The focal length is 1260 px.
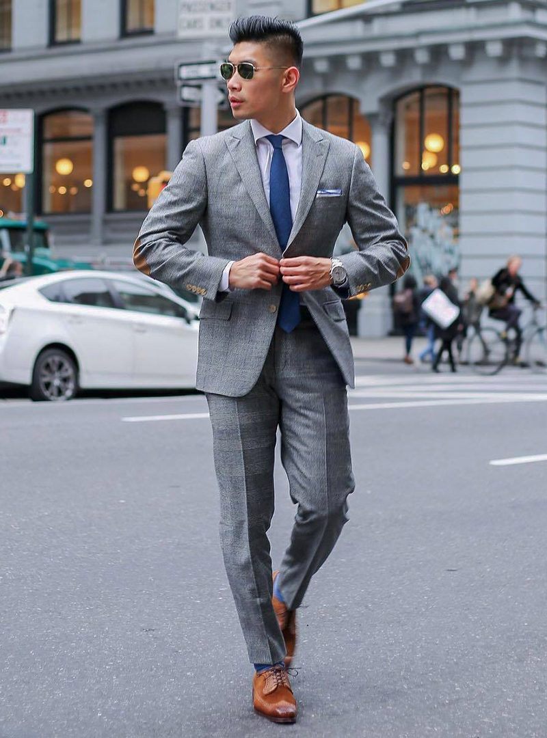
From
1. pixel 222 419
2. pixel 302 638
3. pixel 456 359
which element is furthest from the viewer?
pixel 456 359

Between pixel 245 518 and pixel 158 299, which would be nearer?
pixel 245 518

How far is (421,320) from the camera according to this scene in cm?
2389

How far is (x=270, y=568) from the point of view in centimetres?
391

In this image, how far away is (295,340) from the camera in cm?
381

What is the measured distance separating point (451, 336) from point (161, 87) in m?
13.4

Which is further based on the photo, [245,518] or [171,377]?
[171,377]

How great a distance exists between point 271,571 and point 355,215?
3.71ft

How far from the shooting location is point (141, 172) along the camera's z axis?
101 ft

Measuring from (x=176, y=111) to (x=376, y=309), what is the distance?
727 cm

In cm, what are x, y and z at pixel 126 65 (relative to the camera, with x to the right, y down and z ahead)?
(-350, -722, 3000)

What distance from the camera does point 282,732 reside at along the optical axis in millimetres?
3688

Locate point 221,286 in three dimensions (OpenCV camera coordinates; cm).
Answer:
(-15, -24, 368)

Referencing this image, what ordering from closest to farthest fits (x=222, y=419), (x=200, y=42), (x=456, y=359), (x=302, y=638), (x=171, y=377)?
(x=222, y=419)
(x=302, y=638)
(x=171, y=377)
(x=456, y=359)
(x=200, y=42)

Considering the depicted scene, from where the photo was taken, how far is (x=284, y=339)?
3.80 meters

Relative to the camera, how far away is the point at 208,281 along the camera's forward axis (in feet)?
12.1

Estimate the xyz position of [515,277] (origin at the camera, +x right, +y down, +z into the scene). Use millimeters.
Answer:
(3654, -1376, 19047)

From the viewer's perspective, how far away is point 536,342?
19578 millimetres

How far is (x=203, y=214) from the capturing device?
3.85 meters

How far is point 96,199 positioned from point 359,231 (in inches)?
1083

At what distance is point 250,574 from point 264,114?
4.54ft

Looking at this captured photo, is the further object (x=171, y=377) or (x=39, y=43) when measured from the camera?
(x=39, y=43)

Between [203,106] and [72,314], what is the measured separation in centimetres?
665
